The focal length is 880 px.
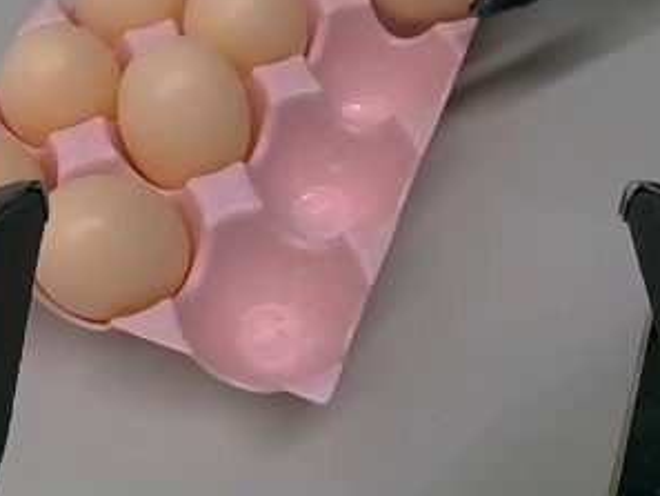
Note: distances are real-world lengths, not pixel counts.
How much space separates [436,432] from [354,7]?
13.5 centimetres

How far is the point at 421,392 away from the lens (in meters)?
0.242

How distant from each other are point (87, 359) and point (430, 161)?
127 millimetres

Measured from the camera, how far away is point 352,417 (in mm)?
236

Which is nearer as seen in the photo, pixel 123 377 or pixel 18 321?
pixel 18 321

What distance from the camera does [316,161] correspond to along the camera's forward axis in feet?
0.873

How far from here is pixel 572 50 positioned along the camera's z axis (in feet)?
1.083

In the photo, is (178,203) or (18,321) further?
(178,203)

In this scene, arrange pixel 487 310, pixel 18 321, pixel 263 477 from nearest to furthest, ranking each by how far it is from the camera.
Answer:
pixel 18 321, pixel 263 477, pixel 487 310

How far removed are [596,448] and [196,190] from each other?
0.123m

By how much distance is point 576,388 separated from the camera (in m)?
0.246

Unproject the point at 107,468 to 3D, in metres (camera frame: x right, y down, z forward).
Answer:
(-0.056, 0.055, 0.222)

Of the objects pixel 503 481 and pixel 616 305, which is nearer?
pixel 503 481

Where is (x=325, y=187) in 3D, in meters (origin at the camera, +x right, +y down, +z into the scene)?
(-0.002, -0.019, 0.269)

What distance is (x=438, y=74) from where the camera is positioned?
0.916 feet

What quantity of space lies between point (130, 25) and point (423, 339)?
0.131 meters

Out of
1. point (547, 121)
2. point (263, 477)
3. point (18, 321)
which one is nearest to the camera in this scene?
point (18, 321)

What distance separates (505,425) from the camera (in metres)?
0.238

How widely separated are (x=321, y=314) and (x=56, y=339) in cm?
7.4

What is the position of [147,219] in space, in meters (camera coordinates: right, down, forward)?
(-0.047, -0.007, 0.222)

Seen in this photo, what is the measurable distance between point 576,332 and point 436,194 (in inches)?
2.38

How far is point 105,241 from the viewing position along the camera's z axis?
0.698 feet

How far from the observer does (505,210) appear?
0.925 ft
